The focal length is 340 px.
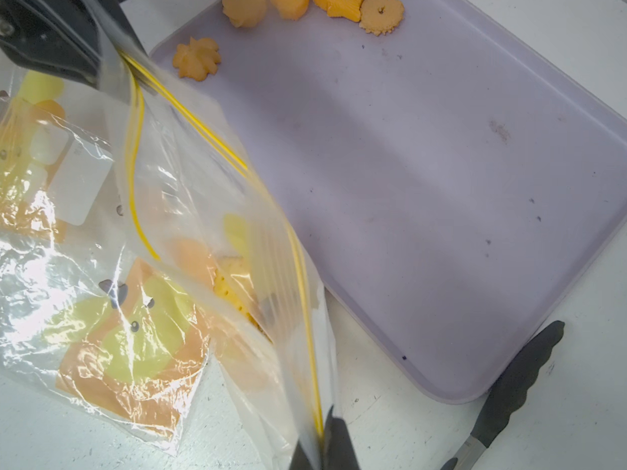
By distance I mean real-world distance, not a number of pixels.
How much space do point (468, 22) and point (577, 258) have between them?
0.777ft

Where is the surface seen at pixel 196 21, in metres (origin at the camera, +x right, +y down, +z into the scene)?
(-0.119, -0.201, 0.340)

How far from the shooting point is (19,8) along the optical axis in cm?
12.5

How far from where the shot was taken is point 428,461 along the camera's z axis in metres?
0.227

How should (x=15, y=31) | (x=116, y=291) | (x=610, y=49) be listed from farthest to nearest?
(x=610, y=49) > (x=116, y=291) > (x=15, y=31)

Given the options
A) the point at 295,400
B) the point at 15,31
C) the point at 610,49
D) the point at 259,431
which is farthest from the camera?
the point at 610,49

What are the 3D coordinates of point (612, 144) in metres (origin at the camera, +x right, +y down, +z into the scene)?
(0.261, -0.074, 0.319)

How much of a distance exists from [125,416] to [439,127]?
0.333 m

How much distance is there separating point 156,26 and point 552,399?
0.455 m

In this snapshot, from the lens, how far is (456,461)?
226 mm

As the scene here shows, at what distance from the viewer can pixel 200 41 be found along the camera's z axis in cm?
32.6

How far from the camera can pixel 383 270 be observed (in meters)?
0.268

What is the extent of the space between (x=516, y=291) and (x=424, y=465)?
13.7 cm

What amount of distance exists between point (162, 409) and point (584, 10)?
1.686ft

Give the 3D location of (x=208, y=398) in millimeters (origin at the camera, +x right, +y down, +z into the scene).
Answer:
(-75, 110, 233)

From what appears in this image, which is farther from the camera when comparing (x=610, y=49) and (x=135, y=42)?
(x=610, y=49)

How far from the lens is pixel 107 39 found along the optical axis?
0.418 ft

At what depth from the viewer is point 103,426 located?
22.4cm

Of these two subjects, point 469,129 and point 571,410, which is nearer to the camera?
point 571,410

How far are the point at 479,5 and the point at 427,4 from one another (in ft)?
0.173

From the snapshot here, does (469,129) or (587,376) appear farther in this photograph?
(469,129)

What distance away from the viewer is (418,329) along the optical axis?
0.835 feet

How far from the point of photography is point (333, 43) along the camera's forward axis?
1.108 feet
